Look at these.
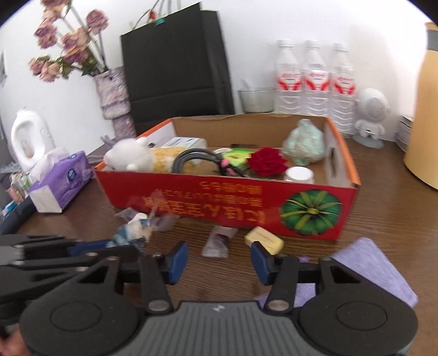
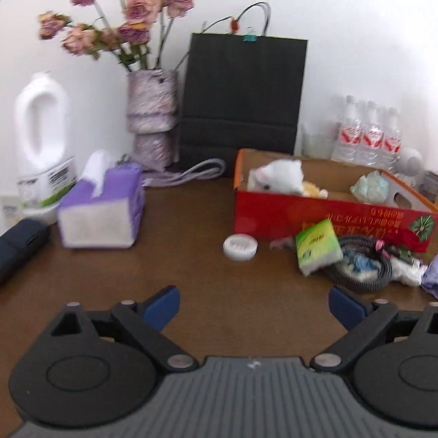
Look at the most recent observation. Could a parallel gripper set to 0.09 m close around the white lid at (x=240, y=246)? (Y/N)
Y
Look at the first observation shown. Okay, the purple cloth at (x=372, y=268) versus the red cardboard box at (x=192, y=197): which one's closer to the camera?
The purple cloth is in front.
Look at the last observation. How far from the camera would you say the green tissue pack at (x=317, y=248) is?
Looks like 0.273 m.
